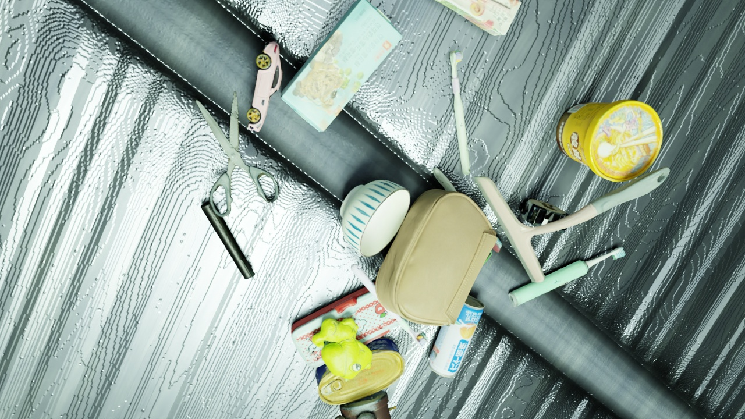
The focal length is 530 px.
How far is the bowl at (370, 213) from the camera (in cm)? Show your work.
Opposite edges: (373, 180), (373, 255)
Real size across the view ≈ 11.0 cm
Size in pixels = 255 - 180 = 75 px
Depth = focal length × real size / size in pixels = 530 × 11.0 / 75 = 77.7 cm
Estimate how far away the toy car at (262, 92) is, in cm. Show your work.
Opposite edges: (273, 41), (257, 132)
Real size across the view ≈ 12.4 cm
Size in pixels = √((273 - 257)² + (132 - 41)²) = 92 px
Depth = focal length × real size / size in pixels = 530 × 12.4 / 92 = 71.4 cm
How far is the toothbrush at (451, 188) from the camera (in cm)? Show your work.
Opposite edges: (434, 167), (500, 250)
Real size across the view ≈ 17.1 cm
Size in pixels = √((500 - 434)² + (250 - 167)²) = 106 px
Depth = focal length × real size / size in pixels = 530 × 17.1 / 106 = 85.5 cm
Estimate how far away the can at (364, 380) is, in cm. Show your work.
Opposite edges: (318, 394), (401, 355)
Real size across the view ≈ 15.1 cm
Size in pixels = √((401 - 318)² + (394 - 355)²) = 92 px
Depth = focal length × real size / size in pixels = 530 × 15.1 / 92 = 87.0 cm
